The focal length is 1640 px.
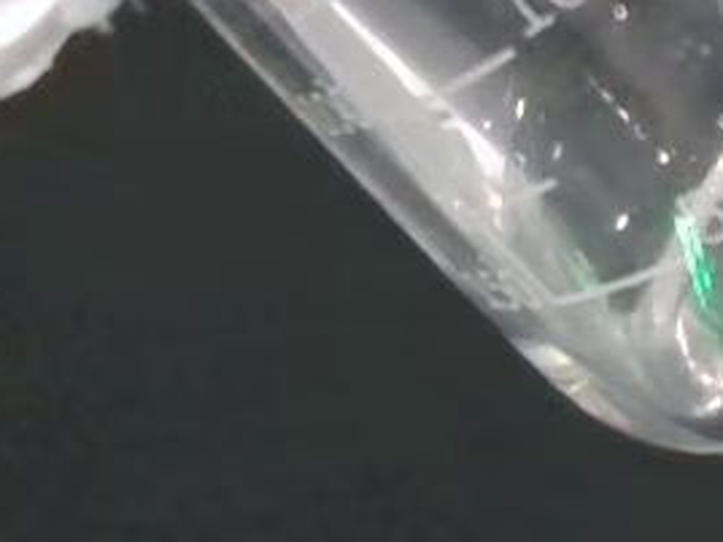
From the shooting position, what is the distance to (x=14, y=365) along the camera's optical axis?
0.753 ft

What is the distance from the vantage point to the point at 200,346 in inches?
9.25

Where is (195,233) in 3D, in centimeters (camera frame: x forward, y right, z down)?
(23.8, -2.4, -0.6)

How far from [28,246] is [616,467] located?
3.58 inches

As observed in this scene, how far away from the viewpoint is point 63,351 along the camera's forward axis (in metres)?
0.231

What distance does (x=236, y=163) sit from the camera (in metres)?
0.242

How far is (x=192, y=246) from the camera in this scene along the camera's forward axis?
0.238 metres

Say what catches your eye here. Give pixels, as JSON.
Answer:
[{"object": "held beaker", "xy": [691, 57]}]

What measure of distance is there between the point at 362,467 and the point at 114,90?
66 mm

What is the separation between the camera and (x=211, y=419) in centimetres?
23.3

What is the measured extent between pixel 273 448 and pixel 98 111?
0.183ft

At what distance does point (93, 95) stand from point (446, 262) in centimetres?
5.7

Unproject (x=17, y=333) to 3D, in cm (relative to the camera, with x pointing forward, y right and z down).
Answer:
(23.1, -4.9, 0.9)

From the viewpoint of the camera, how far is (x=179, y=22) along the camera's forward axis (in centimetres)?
24.5

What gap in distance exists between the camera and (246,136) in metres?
0.243
